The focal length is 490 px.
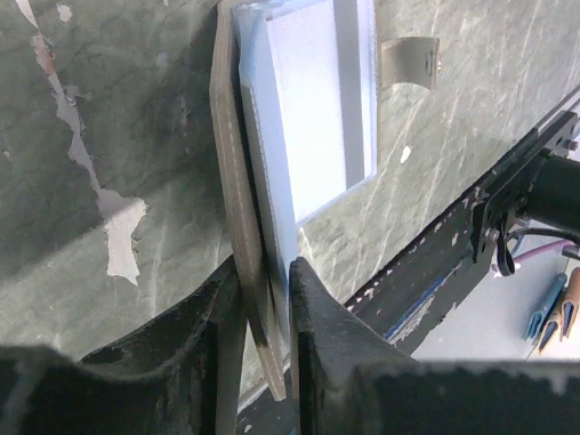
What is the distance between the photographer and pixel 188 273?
0.638 feet

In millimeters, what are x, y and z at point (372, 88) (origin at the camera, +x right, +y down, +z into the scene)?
(36, -57, 215)

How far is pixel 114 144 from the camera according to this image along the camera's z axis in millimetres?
151

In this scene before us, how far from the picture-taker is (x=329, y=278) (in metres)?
0.27

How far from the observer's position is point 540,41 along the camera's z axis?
1.237 feet

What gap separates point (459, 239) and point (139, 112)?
311mm

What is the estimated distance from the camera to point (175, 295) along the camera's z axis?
0.19 metres

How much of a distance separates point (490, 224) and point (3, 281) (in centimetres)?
38.3

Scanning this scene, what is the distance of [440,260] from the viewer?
385 mm

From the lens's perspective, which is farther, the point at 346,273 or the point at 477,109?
the point at 477,109

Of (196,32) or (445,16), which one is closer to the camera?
(196,32)

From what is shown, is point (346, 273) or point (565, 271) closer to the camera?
point (346, 273)

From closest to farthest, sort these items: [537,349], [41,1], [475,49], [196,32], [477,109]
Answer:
[41,1] → [196,32] → [475,49] → [477,109] → [537,349]

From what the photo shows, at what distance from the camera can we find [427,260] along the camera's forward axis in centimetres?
36.5

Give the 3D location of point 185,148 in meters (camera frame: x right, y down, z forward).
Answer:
(-0.036, -0.024, 0.171)

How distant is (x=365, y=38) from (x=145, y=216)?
11.1 cm

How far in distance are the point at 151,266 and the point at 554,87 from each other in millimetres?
416

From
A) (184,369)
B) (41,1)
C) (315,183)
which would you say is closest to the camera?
(184,369)

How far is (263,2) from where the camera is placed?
0.16 meters

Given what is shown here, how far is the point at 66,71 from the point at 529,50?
34.7 centimetres

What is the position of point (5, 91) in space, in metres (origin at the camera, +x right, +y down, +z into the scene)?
(-0.073, -0.032, 0.123)

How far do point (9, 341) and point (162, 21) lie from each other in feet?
0.35

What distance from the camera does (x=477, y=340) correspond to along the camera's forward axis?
56.0 cm
